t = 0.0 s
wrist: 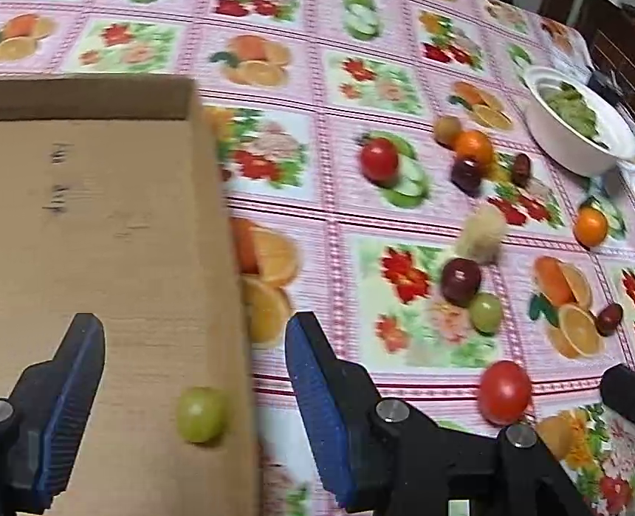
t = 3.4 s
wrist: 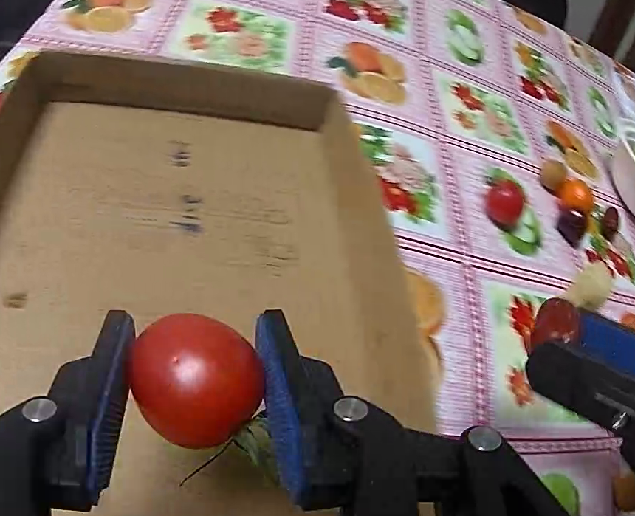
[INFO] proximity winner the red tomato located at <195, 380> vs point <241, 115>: the red tomato located at <195, 380>
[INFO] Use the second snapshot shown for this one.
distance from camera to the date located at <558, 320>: 14.3 centimeters
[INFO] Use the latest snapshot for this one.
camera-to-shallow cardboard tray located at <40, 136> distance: 23.0 centimeters
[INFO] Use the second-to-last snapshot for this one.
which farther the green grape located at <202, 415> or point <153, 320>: point <153, 320>
